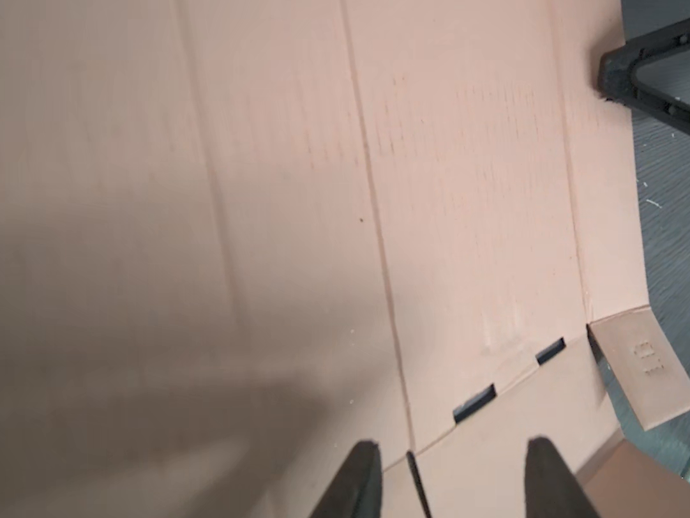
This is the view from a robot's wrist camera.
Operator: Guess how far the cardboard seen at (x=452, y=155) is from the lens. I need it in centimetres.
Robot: 13.3 centimetres
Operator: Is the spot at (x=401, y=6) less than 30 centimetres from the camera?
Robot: yes
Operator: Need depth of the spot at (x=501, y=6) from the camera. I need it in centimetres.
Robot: 14.2 centimetres
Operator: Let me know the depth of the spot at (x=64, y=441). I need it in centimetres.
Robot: 9.3 centimetres
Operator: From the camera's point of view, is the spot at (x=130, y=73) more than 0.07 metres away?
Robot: yes
